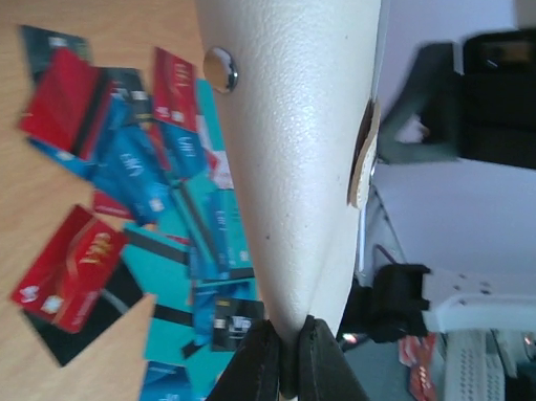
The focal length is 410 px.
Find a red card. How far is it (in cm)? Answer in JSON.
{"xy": [59, 289], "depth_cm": 29.8}
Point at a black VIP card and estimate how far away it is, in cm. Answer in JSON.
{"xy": [42, 43], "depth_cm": 32.5}
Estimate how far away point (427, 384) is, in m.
0.81
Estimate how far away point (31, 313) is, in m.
0.28
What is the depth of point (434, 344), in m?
0.90
